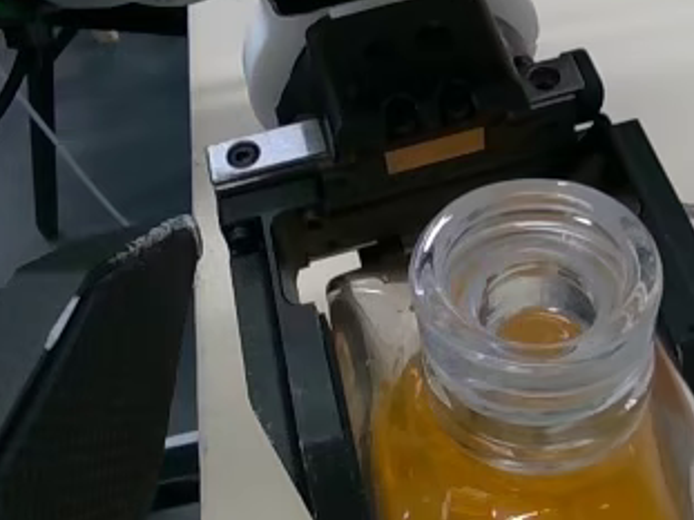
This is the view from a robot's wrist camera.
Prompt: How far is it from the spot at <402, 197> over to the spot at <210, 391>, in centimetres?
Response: 13.2 centimetres

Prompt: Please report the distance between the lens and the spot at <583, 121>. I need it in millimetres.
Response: 162 millimetres

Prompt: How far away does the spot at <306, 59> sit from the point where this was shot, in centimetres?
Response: 16.7 centimetres

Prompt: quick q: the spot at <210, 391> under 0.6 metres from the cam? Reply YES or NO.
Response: YES

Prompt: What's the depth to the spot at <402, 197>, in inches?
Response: 6.3 inches

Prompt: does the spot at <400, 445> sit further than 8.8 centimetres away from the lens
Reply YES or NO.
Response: YES

